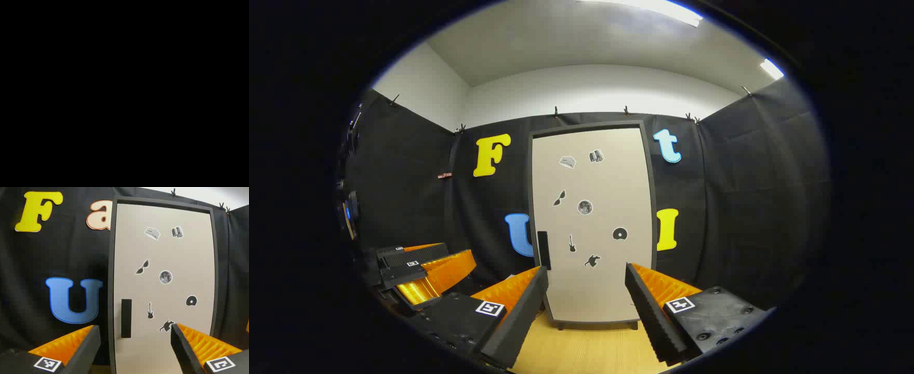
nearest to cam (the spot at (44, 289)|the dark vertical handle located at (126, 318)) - the dark vertical handle located at (126, 318)
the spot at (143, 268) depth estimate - 0.527 m
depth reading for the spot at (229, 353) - 0.087 m
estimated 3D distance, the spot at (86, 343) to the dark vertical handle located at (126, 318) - 0.402 m
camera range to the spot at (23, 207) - 0.796 m
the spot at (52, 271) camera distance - 0.878 m
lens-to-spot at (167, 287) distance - 0.532 m
